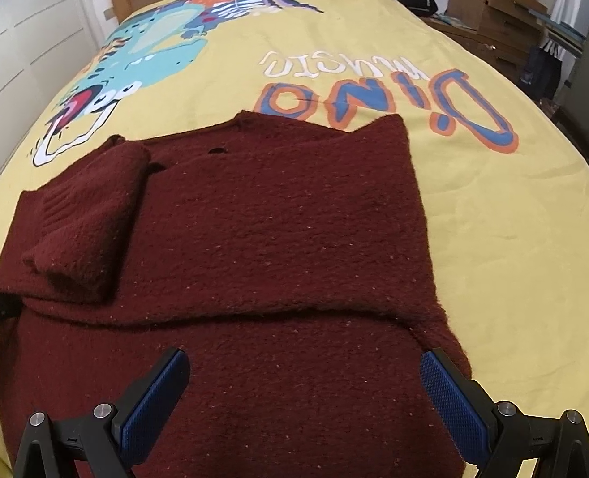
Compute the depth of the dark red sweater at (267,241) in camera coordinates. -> 19 cm
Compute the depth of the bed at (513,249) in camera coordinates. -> 19 cm
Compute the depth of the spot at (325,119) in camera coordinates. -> 29 cm
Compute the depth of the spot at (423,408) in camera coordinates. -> 13 cm
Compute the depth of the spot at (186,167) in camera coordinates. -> 24 cm
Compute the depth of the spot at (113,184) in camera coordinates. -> 22 cm
